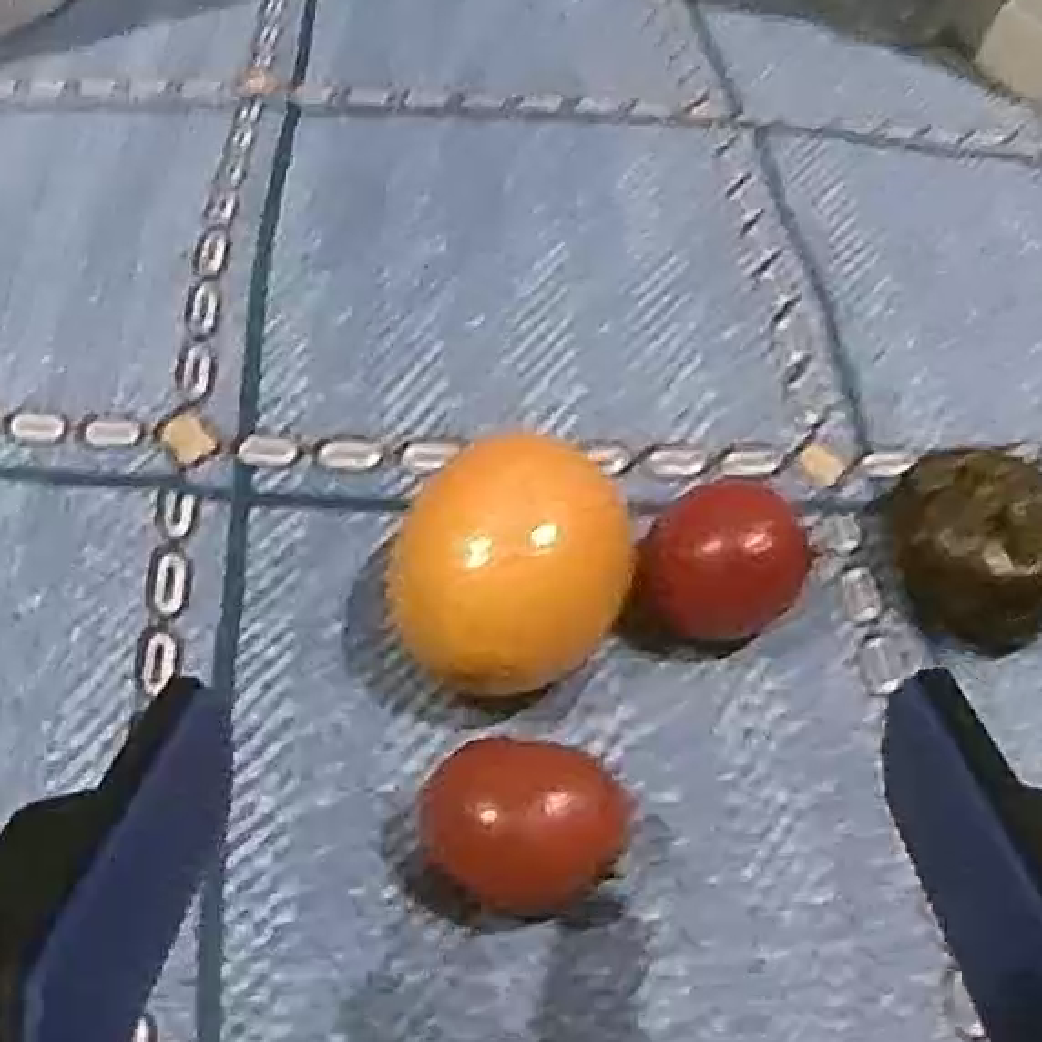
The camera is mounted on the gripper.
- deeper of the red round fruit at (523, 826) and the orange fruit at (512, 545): The orange fruit.
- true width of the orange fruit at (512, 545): 41 mm.
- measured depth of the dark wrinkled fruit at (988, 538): 196 mm.
